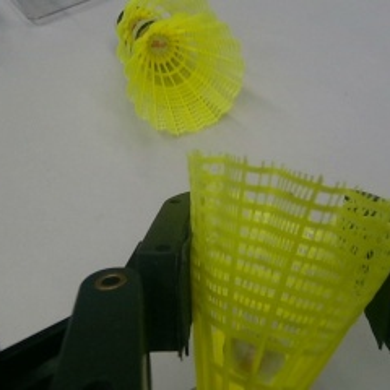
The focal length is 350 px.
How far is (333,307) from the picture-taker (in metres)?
0.072

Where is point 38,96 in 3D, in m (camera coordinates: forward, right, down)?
(0.245, -0.101, -0.064)

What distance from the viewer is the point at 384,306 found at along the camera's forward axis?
7.5cm

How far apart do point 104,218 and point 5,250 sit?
48mm

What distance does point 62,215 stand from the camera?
19.0 centimetres

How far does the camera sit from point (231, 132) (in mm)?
209

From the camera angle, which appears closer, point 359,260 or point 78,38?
point 359,260

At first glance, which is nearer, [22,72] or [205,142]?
[205,142]

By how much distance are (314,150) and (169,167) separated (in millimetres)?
82

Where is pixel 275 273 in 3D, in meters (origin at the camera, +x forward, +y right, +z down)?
(0.074, 0.017, 0.017)

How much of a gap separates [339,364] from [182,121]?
150mm

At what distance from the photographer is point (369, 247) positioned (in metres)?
0.068

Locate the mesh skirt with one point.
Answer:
(288, 260)

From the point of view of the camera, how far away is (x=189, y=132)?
212mm

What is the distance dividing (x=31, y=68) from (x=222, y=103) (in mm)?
143

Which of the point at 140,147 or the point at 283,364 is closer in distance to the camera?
the point at 283,364

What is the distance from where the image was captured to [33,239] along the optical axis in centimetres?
18.4

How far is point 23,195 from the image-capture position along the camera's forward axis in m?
0.200
